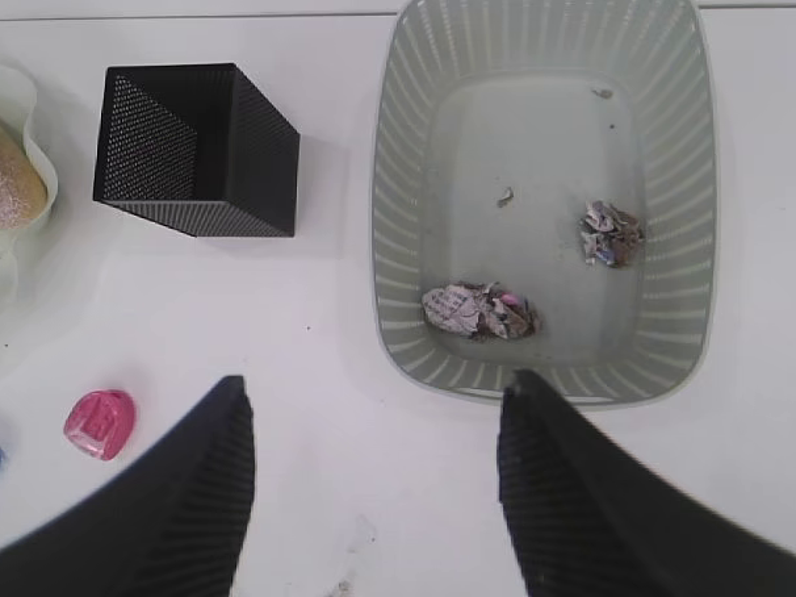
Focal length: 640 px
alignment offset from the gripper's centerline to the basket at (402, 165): 2 cm to the right and 3 cm down
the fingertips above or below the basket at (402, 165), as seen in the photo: below
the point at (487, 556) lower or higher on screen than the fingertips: lower
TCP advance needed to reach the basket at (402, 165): 26 cm
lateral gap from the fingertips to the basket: 2 cm to the right
